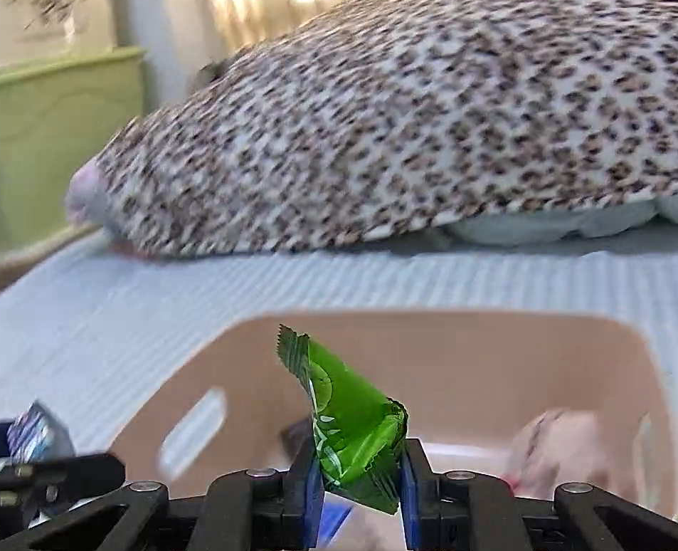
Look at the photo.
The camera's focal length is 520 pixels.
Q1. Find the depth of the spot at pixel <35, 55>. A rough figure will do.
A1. 1107 mm

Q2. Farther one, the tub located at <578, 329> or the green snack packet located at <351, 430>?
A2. the tub

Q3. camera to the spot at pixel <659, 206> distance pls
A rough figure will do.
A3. 645 mm

